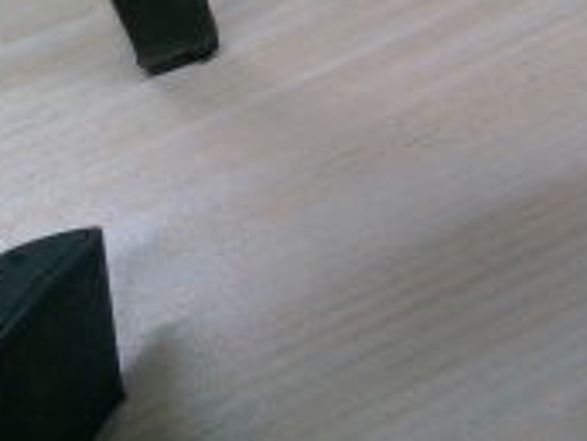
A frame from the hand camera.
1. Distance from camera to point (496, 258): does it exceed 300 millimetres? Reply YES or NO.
NO.
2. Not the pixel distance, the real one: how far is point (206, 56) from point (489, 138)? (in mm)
Approximately 67 millimetres.
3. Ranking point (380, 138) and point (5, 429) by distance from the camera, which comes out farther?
Point (380, 138).
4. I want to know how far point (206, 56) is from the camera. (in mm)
Approximately 174 millimetres.
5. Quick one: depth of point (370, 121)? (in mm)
Approximately 163 millimetres.
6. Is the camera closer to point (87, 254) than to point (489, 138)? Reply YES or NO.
YES.
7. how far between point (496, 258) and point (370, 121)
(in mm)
Approximately 42 millimetres.
